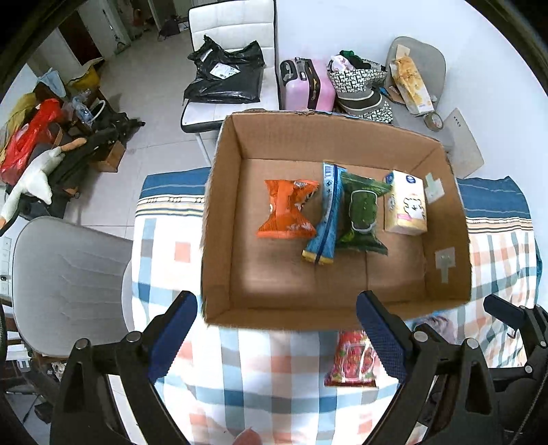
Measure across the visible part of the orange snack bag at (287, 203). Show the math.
True span ~ 7.5 cm
Edges: (286, 238), (289, 180)
Span in pixels = sqrt((289 - 286)**2 + (238 - 180)**2) = 58 px
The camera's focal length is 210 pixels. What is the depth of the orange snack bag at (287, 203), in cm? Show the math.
Depth = focal length * true span / span in pixels = 210 * 7.5 / 58 = 27.2 cm
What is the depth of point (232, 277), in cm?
28.0
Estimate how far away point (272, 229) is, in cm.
27.0
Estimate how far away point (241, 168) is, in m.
0.323
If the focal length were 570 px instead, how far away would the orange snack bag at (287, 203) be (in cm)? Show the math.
Depth = focal length * true span / span in pixels = 570 * 7.5 / 58 = 73.7 cm
